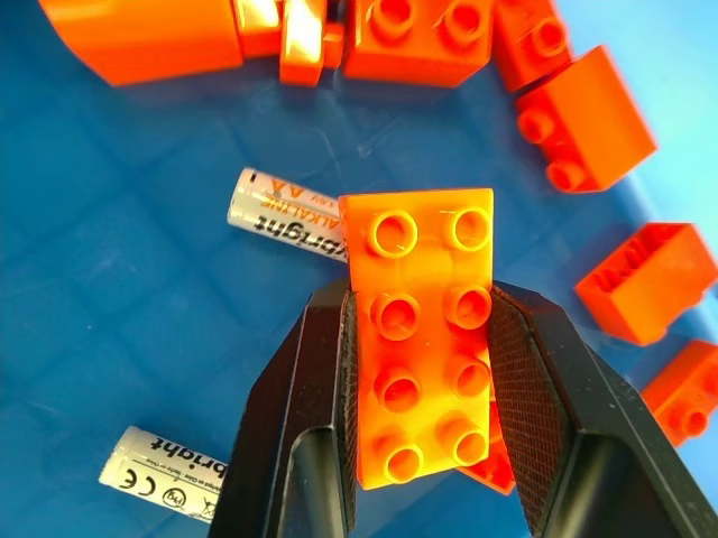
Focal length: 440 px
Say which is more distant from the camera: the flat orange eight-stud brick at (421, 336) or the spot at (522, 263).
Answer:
Farther: the spot at (522, 263)
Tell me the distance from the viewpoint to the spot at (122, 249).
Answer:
Looks like 10.3 cm.
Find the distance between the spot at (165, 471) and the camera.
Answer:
Its depth is about 10.1 cm.
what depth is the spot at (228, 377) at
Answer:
Somewhere near 11.0 cm.
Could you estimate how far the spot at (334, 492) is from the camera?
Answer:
Around 6.4 cm.
